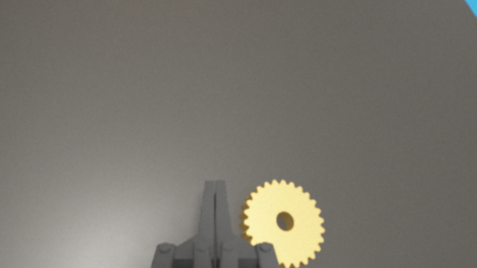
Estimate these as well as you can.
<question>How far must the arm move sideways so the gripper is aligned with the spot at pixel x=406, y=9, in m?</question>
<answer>My estimate is 0.226 m right.</answer>
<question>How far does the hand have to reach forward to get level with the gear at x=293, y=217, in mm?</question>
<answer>I'd say 11 mm.</answer>
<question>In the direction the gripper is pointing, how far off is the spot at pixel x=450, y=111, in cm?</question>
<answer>About 12.9 cm along the axis.</answer>
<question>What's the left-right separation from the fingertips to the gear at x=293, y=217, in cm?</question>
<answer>Best guess: 5.0 cm right.</answer>
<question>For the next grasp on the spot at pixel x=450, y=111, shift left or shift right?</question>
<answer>right</answer>
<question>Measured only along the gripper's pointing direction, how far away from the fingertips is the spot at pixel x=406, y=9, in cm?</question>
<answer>23.9 cm forward.</answer>
